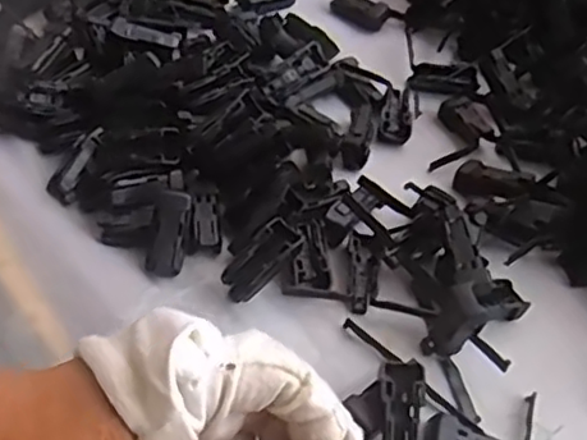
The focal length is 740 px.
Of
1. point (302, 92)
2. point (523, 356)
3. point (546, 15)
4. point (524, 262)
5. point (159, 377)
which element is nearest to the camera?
point (159, 377)

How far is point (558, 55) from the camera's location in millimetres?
547

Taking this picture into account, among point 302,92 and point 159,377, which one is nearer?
point 159,377

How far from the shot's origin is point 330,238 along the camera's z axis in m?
0.43

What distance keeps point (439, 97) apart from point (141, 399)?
364 millimetres

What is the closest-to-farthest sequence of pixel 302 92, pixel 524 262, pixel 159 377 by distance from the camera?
1. pixel 159 377
2. pixel 524 262
3. pixel 302 92

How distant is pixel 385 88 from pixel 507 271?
0.16 m

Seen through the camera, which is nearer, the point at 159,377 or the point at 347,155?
the point at 159,377

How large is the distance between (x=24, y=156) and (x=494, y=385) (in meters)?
0.30

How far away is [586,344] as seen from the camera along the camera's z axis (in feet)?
1.36

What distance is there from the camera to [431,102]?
1.714ft

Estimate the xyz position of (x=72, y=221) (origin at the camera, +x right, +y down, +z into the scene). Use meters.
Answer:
(-0.128, 0.001, 0.420)

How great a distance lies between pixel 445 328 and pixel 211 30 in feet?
0.94

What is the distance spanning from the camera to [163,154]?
0.42 metres

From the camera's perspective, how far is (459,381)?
389 mm

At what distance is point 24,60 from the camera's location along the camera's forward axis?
45.6 centimetres

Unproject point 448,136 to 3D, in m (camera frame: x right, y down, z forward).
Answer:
(0.105, -0.057, 0.515)

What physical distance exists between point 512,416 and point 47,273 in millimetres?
250

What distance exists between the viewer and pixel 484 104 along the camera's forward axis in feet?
1.72

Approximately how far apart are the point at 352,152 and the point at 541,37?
18.9 centimetres

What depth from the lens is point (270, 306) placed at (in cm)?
40.0

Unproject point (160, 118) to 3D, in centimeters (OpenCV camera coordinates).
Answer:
(-7.9, -6.0, 43.4)

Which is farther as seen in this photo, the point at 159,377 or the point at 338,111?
the point at 338,111
